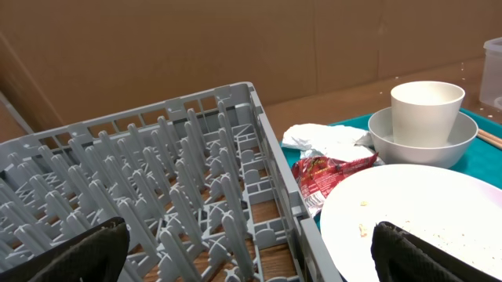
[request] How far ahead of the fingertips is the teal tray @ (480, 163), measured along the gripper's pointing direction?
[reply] about 19.9 centimeters
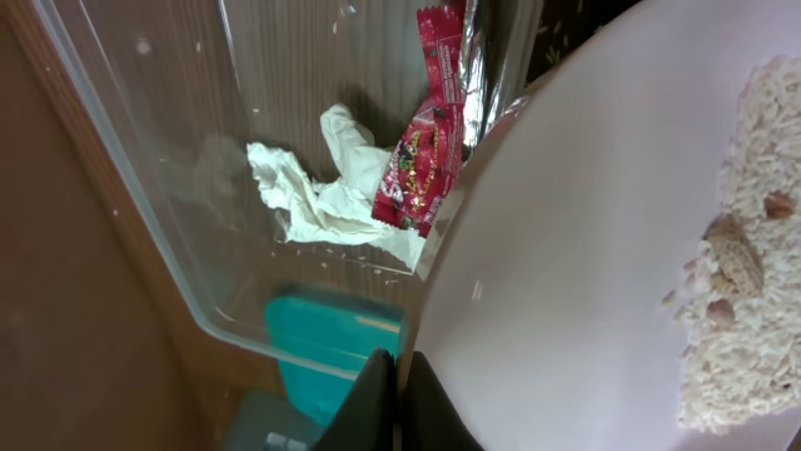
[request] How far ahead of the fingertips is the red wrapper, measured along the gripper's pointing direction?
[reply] about 16.6 centimeters
